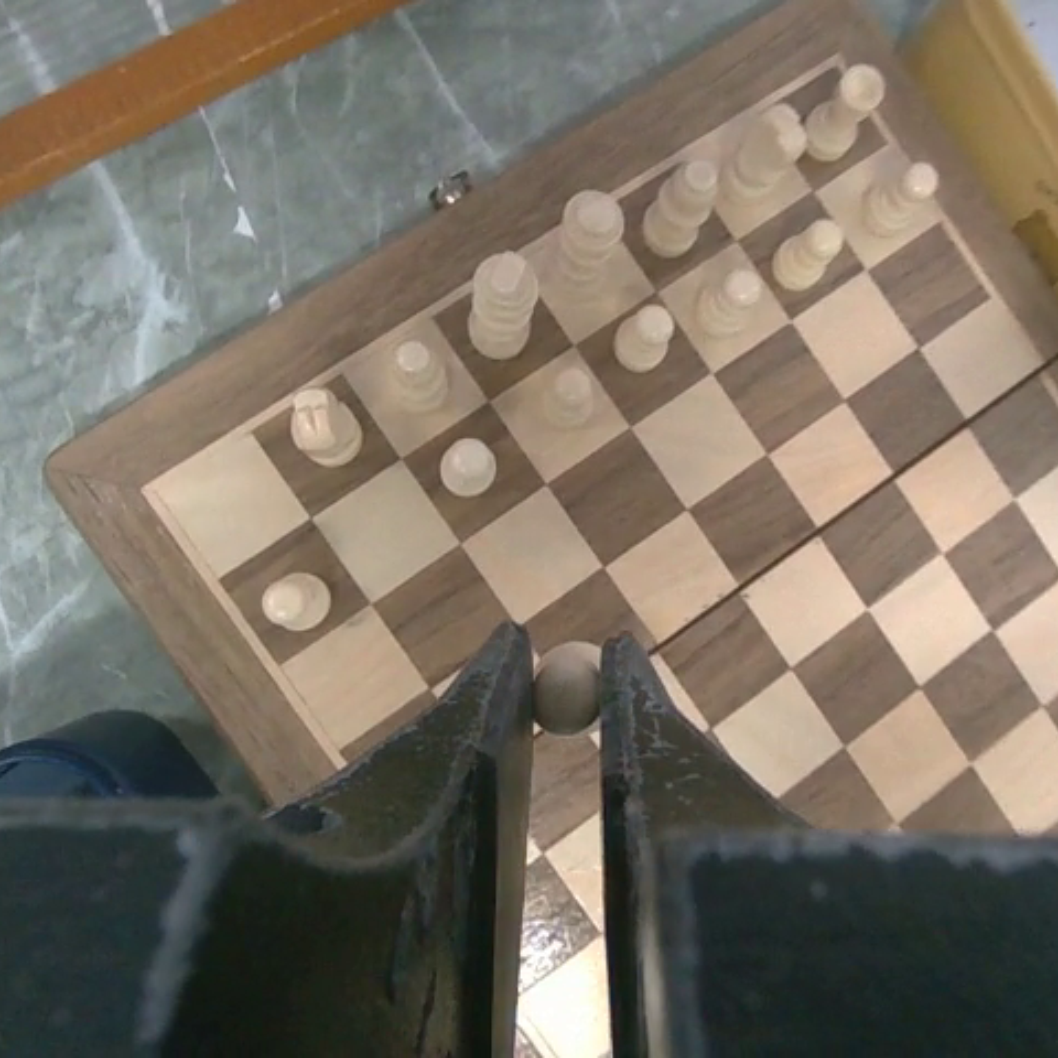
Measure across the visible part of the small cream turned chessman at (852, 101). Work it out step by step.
Real size: about 3.1 cm
Edge pixels: (811, 156), (876, 70)
Size in the image = sqrt((876 - 811)^2 + (156 - 70)^2) = 108 px
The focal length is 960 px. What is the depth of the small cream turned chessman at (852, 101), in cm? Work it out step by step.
Depth = focal length * real size / size in the image = 960 * 3.1 / 108 = 27.6 cm
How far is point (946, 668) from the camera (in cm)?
30.0
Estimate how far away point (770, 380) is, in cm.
29.5
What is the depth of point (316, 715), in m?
0.270
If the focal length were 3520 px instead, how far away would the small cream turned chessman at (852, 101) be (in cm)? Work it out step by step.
Depth = focal length * real size / size in the image = 3520 * 3.1 / 108 = 101.0 cm
